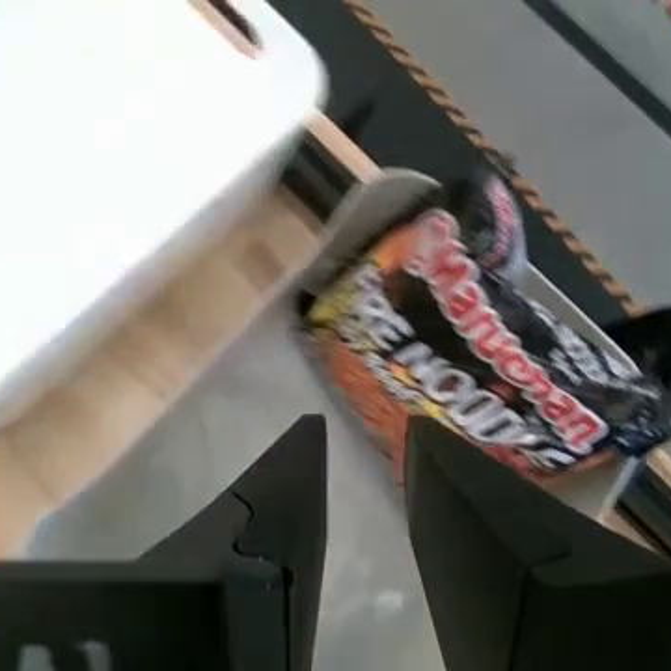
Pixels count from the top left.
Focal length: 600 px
Prompt: How far across, left or right, is the gripped packet @ <442, 347> from the jaws? In millimeters, please.
Response: Right by 34 mm

Prompt: If the hand keeps moving straight where it points, how far until the fingertips are level with the gripped packet @ <442, 347>? In millimeters, please.
Response: About 96 mm

